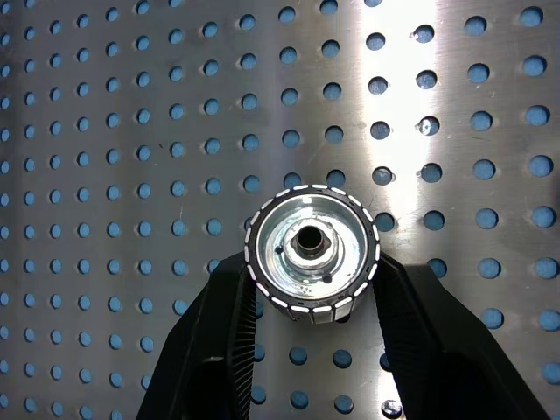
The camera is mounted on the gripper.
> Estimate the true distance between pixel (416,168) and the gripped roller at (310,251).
roughly 6.6 cm
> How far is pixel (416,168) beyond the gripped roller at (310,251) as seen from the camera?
I'd say 4.1 cm.
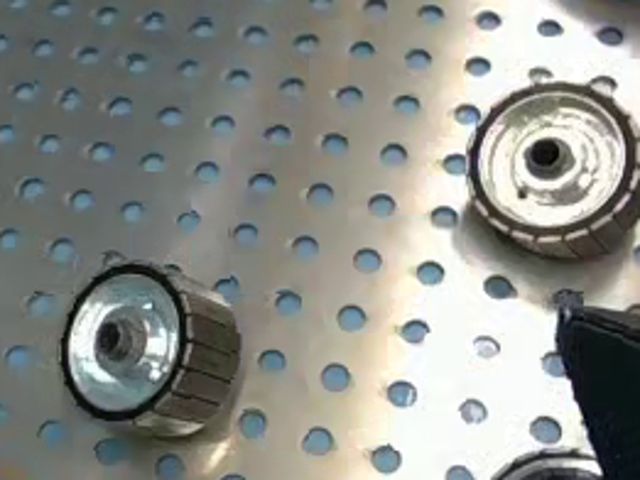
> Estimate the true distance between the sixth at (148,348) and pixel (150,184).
roughly 6.7 cm
